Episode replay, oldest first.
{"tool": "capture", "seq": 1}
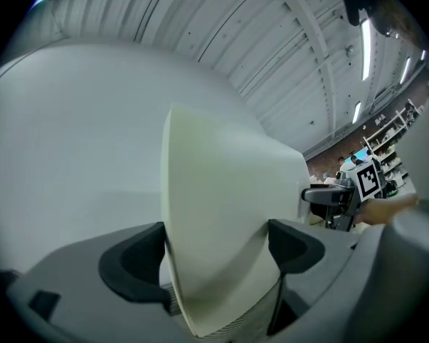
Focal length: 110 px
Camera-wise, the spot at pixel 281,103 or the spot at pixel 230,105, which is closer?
The spot at pixel 230,105.

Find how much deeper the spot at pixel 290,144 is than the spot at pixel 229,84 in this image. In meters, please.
2.38 meters.

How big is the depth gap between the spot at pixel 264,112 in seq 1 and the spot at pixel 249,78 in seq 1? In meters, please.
0.69 meters.

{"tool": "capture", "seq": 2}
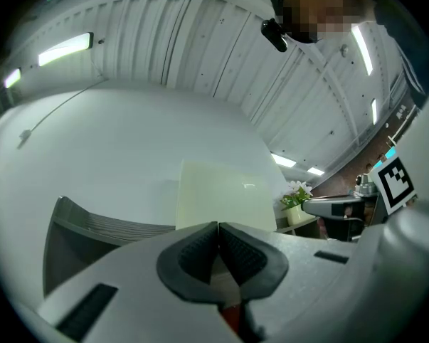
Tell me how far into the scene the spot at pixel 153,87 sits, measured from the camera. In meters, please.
1.10 meters.

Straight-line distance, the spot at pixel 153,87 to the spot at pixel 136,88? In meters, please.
0.24 meters.

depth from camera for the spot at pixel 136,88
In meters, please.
0.95 meters.

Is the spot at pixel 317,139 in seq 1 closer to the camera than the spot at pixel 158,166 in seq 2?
No.

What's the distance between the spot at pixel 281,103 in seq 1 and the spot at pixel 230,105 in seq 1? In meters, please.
1.98 meters.

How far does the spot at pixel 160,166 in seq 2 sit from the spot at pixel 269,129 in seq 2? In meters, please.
2.33 meters.

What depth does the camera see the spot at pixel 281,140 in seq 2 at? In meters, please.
2.32 meters.

